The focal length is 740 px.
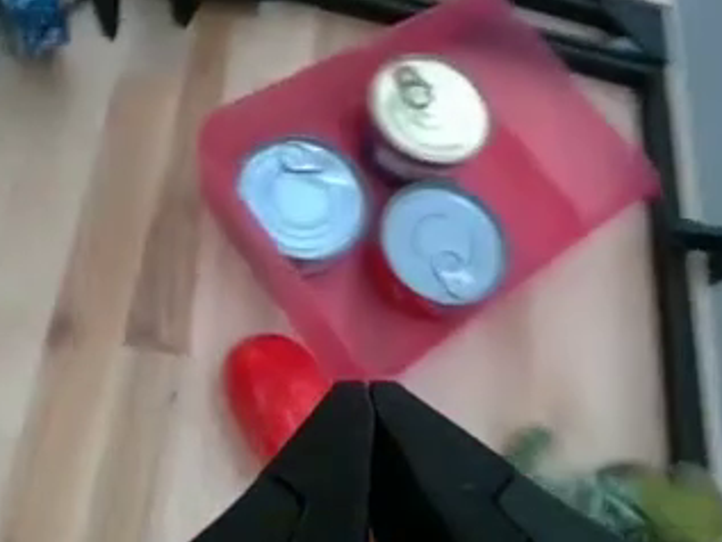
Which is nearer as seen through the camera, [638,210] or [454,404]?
[454,404]

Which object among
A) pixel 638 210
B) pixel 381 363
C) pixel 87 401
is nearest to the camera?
pixel 87 401

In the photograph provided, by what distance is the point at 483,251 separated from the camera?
19.44 inches

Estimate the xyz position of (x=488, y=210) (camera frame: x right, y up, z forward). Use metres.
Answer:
(0.084, 0.040, 0.507)

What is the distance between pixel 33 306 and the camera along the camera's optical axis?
0.421m

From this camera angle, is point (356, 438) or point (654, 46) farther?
point (654, 46)

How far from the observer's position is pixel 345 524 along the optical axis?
0.064 meters

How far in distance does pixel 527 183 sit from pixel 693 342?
0.526ft

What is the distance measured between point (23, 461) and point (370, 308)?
22.7cm

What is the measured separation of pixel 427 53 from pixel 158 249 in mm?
237

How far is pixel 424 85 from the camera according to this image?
516 millimetres

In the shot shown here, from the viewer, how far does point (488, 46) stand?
559mm

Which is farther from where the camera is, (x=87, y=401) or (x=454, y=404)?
(x=454, y=404)

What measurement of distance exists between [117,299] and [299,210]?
0.124 m

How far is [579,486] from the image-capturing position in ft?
1.341

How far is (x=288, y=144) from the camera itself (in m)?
0.478

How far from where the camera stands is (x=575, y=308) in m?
0.535

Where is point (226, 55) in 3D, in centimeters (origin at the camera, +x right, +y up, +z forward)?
(-9.8, 15.5, 53.2)

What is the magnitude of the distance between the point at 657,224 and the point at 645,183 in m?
0.078

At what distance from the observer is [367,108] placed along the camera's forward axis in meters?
0.506

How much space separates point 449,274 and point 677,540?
0.639 feet

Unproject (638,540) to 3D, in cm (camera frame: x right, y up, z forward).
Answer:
(13.3, -13.0, 36.6)

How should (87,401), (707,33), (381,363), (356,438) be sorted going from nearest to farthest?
(356,438)
(87,401)
(381,363)
(707,33)
